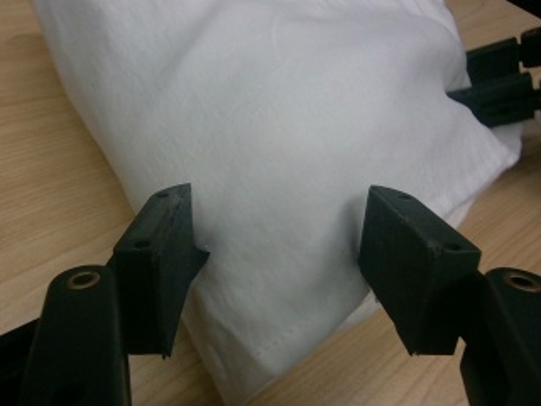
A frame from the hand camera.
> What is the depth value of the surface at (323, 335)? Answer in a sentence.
The range from the camera to the surface at (323, 335) is 99 millimetres.
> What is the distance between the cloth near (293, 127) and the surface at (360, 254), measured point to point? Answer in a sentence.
The 3D distance between the cloth near (293, 127) and the surface at (360, 254) comes to 41 millimetres.
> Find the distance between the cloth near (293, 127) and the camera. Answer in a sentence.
The estimated depth of the cloth near (293, 127) from the camera is 107 millimetres.
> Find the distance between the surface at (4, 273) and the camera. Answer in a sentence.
The surface at (4, 273) appears at a camera distance of 132 millimetres.
